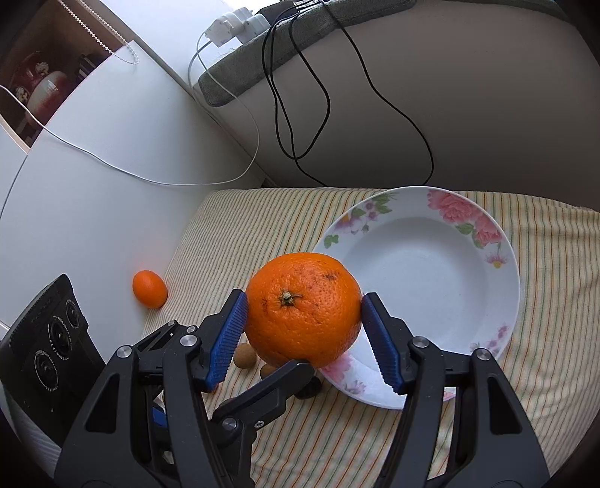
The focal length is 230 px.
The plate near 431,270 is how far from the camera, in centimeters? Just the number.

17.0

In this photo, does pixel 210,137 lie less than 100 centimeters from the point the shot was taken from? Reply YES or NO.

YES.

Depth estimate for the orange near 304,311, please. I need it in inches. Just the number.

4.1

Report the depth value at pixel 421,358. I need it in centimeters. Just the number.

6.4

